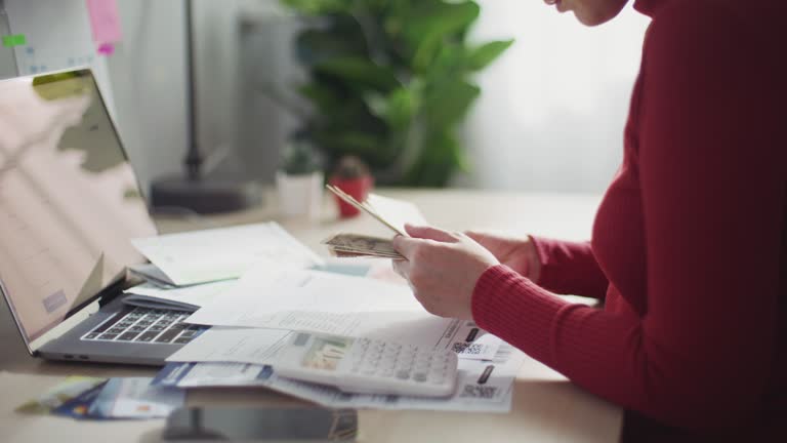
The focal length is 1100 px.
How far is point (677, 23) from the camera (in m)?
0.873
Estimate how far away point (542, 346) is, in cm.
96.5
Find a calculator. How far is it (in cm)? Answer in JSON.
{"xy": [368, 365], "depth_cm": 96.8}
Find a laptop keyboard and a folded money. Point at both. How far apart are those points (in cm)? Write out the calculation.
Laptop keyboard: at (146, 327), depth ≈ 108.1 cm
Folded money: at (361, 246), depth ≈ 109.0 cm
Gap in the image plane ≈ 22.6 cm
Depth gap = 109.0 - 108.1 = 0.9 cm
Total distance = √(gap in the image plane² + depth gap²) = √(22.6² + 0.9²) = 22.6 cm
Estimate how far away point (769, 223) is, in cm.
86.7
